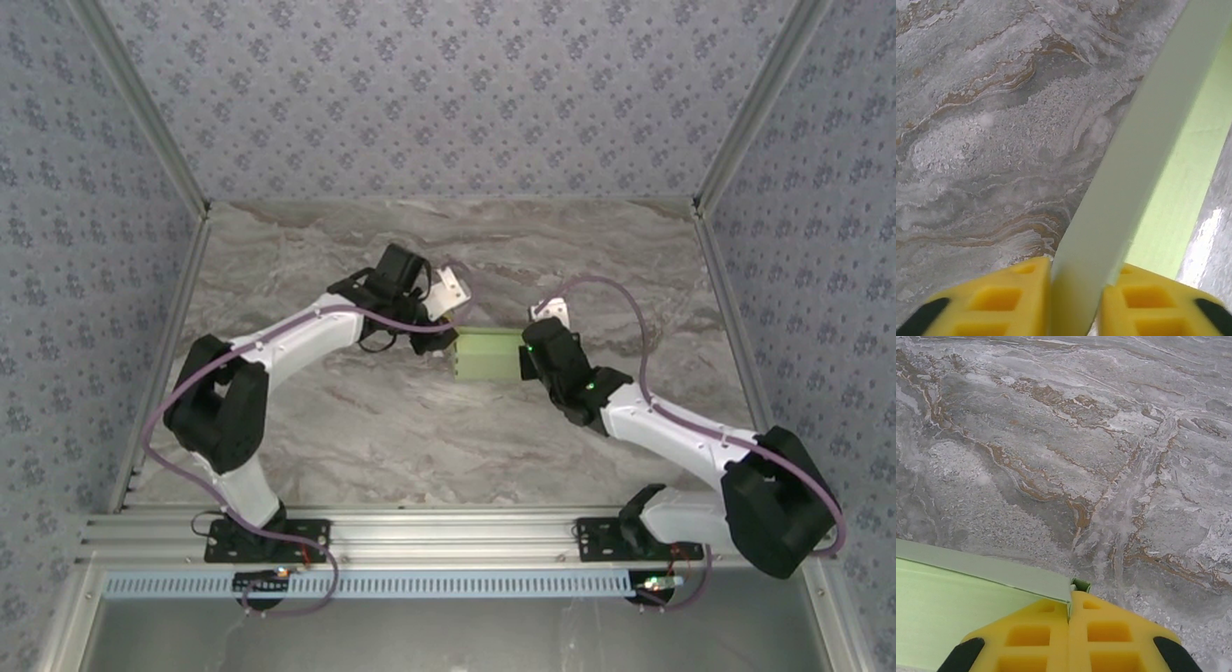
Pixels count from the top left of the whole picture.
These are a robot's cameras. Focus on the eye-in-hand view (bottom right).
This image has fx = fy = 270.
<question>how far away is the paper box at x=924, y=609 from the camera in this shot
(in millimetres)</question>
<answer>99</answer>
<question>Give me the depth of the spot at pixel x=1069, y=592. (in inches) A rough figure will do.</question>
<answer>3</answer>
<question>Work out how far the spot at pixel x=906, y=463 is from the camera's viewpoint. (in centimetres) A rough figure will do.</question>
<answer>25</answer>
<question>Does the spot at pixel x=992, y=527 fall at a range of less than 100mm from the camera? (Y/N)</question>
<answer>N</answer>
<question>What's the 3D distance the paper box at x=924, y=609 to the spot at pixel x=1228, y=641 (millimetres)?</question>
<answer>205</answer>
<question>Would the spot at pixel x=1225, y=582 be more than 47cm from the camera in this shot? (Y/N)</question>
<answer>N</answer>
